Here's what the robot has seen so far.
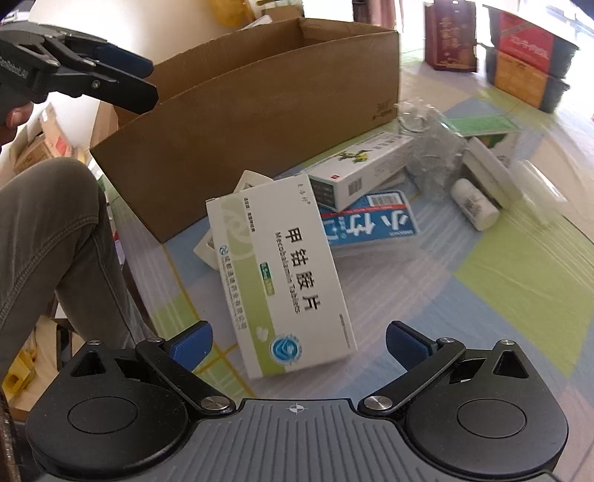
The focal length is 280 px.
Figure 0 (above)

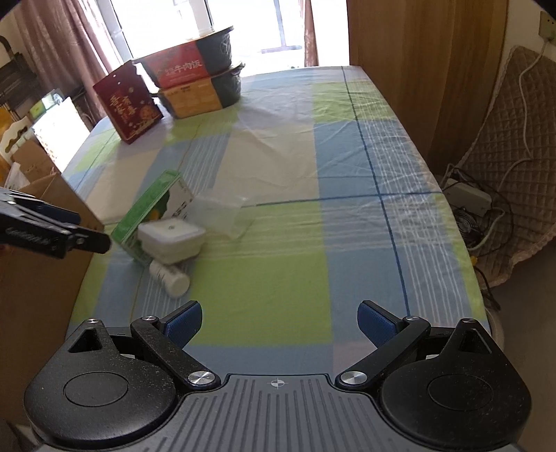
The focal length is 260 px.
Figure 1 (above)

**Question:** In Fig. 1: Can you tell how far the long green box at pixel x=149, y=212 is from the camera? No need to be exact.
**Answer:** about 280mm

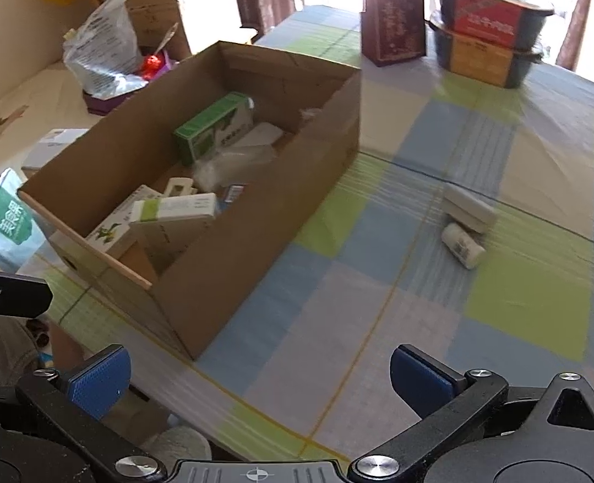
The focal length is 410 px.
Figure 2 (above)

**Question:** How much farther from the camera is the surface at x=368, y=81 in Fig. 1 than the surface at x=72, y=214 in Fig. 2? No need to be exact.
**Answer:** 67mm

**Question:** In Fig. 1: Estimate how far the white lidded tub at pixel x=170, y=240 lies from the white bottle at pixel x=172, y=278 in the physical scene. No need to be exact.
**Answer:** about 40mm

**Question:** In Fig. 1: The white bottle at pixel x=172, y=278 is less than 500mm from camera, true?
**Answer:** yes

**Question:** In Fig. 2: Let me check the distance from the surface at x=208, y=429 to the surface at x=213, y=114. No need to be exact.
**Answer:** about 382mm

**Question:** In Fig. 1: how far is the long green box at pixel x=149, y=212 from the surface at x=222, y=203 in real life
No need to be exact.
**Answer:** about 98mm

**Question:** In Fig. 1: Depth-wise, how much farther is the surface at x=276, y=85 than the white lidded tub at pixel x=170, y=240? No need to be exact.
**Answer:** about 262mm

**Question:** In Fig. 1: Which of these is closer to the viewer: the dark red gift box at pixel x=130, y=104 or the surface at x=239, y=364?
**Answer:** the surface at x=239, y=364

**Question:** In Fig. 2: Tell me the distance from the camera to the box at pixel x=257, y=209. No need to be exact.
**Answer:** about 349mm

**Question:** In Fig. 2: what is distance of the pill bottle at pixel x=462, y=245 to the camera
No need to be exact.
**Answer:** about 408mm

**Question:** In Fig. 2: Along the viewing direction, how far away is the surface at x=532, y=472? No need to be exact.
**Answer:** about 51mm

